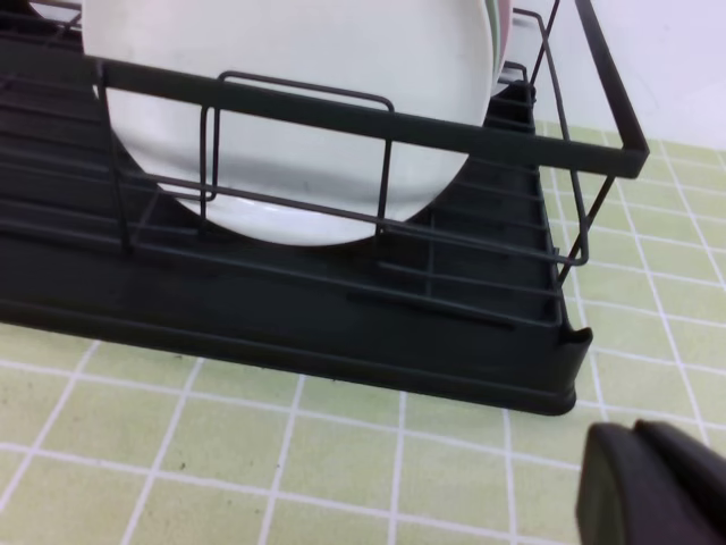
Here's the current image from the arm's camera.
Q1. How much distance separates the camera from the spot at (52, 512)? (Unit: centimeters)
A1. Its depth is about 25.1 centimeters.

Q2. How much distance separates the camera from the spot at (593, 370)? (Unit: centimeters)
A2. Its depth is about 34.4 centimeters.

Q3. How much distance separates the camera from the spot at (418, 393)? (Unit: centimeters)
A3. Its depth is about 31.5 centimeters.

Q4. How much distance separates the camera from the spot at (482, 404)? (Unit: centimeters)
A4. Its depth is about 31.5 centimeters.

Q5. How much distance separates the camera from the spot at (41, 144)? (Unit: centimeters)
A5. Its depth is about 39.5 centimeters.

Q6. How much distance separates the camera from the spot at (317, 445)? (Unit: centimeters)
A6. Its depth is about 28.6 centimeters.

